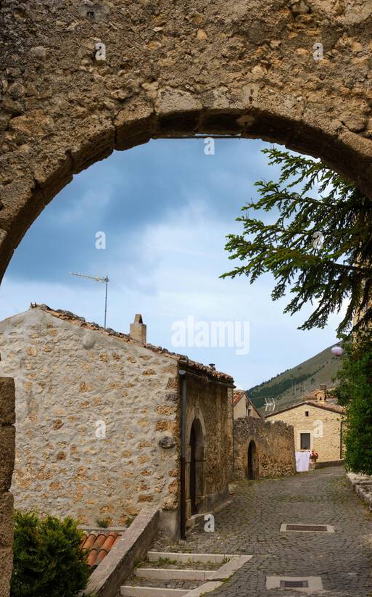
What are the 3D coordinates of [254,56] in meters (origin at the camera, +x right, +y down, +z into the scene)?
(0.45, -1.55, 4.65)

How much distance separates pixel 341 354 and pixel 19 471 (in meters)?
6.68

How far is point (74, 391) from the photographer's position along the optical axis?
12.0 m

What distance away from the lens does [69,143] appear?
4586 millimetres

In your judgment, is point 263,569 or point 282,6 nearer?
point 282,6

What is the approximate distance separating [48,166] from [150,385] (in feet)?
24.8

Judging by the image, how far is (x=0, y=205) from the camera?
4.52 m

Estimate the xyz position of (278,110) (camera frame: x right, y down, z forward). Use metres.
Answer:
(0.59, -1.18, 4.53)

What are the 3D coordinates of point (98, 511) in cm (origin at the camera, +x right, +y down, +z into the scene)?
(-147, 358, 1149)

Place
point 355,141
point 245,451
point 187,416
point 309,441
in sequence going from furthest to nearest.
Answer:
point 309,441
point 245,451
point 187,416
point 355,141

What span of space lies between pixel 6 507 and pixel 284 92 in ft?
10.4

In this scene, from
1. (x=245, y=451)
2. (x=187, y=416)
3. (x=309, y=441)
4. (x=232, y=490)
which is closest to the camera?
(x=187, y=416)

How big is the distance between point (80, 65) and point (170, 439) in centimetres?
775

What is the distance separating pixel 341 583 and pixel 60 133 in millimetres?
6112

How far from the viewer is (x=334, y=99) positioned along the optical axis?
452 centimetres

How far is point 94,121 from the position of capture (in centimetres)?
461

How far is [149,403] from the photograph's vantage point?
11712 mm

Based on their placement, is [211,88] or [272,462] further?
[272,462]

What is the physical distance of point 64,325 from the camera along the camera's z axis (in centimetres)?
1239

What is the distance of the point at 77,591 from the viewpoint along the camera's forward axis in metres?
6.53

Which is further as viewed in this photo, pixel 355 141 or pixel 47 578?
pixel 47 578

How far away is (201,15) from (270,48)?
1.65 ft

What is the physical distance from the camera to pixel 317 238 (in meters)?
7.51
